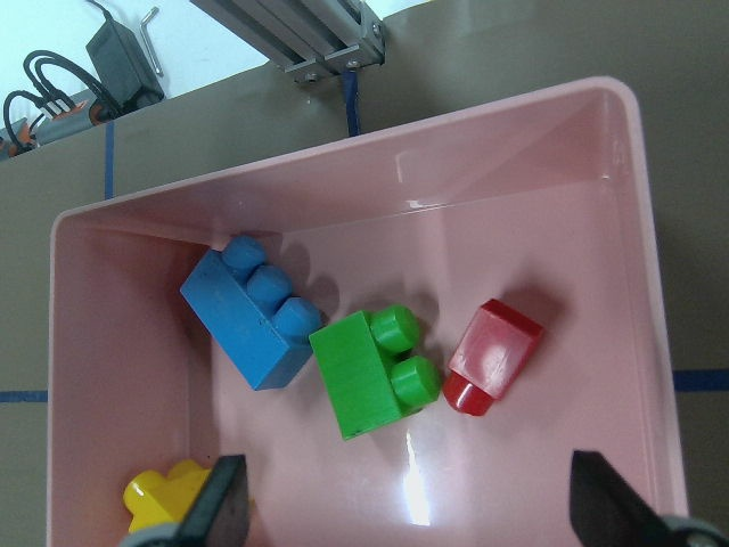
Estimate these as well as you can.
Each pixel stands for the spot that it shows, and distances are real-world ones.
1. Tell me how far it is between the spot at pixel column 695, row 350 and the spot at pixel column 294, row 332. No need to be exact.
215 mm
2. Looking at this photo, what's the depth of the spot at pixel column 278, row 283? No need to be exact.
342 mm
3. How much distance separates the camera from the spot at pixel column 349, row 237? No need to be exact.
344 mm
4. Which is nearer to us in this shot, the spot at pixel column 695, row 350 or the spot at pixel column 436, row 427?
The spot at pixel column 695, row 350
